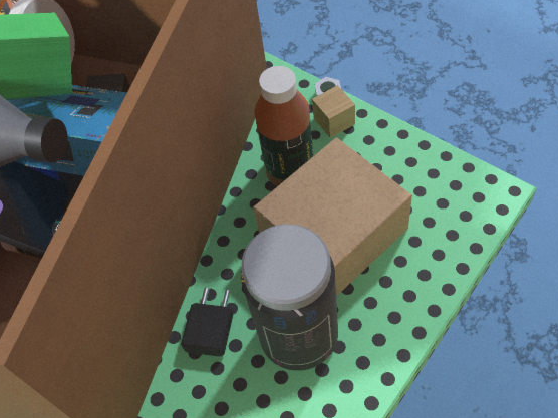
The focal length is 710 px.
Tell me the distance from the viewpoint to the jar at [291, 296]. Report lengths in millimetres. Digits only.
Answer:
477
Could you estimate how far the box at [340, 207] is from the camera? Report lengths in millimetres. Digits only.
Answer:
601
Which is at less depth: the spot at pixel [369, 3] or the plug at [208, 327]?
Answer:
plug at [208, 327]
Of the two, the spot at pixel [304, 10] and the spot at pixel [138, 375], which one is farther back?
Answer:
spot at pixel [304, 10]
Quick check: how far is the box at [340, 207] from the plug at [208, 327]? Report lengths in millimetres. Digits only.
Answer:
150
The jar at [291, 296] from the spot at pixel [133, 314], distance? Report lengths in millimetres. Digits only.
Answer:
131
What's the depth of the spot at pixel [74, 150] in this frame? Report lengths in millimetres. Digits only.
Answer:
614
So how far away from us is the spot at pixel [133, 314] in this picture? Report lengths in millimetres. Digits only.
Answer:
534
